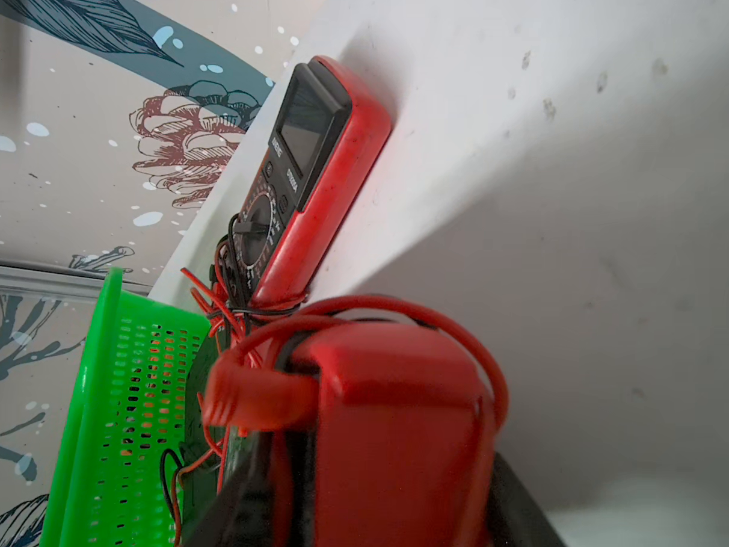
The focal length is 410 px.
### How much distance separates the camera from the basket at 109,528, in millimeters? Roughly is fine.
263 millimetres

### In this picture, how far from the camera is the red multimeter at 333,125, in millimeters? Roughly is fine.
205 millimetres

### How much does the red multimeter at 333,125 measure along its longest side, in millimeters? Roughly is fine.
138 millimetres

### How much distance lies between the red multimeter at 333,125 and the basket at 109,528, point to point, in millimeters? Roughly is fine.
281 millimetres

